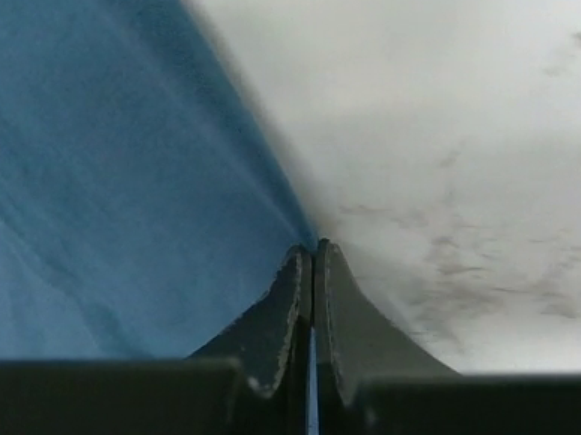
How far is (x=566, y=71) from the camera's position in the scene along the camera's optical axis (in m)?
0.11

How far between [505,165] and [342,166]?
38 mm

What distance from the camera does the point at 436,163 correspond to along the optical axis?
0.13 m

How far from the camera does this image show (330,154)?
0.14 m

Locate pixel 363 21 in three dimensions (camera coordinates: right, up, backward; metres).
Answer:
(0.015, 0.040, -0.118)

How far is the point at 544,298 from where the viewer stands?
0.473 feet

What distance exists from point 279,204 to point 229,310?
4.7cm

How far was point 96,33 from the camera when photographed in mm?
140

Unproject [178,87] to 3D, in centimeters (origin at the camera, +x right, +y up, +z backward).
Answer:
(-2.7, 3.2, -14.2)

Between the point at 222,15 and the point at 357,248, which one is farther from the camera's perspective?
the point at 357,248

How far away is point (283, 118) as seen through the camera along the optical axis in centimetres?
13.9

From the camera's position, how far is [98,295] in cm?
20.4

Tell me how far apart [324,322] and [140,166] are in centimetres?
8.6

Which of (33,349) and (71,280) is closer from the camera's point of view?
(71,280)

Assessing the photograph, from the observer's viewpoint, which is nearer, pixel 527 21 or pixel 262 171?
pixel 527 21

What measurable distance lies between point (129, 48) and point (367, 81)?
0.06 meters

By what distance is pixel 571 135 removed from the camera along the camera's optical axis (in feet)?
0.38
